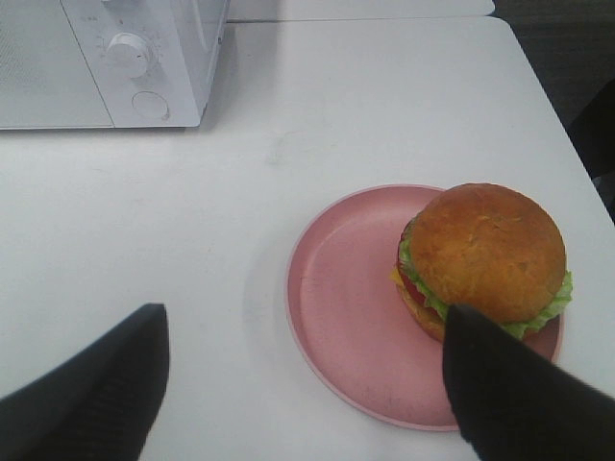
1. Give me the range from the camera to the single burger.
It's 11.6 inches away.
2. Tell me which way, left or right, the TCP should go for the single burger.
Right, that's it.
